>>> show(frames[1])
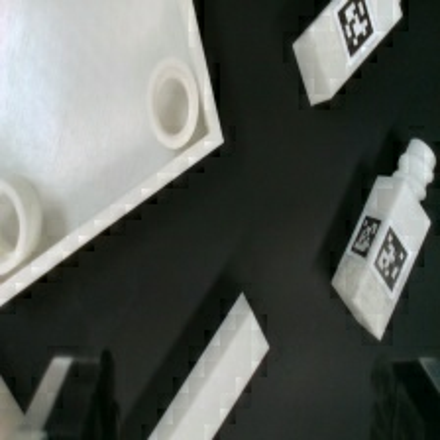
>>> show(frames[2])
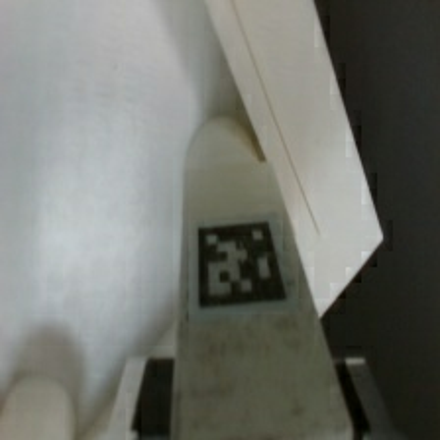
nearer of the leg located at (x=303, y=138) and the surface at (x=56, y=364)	The leg located at (x=303, y=138)
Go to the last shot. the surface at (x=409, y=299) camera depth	172 mm
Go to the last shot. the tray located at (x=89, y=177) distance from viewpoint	132 mm
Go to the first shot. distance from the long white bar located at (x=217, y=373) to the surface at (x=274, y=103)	121 mm
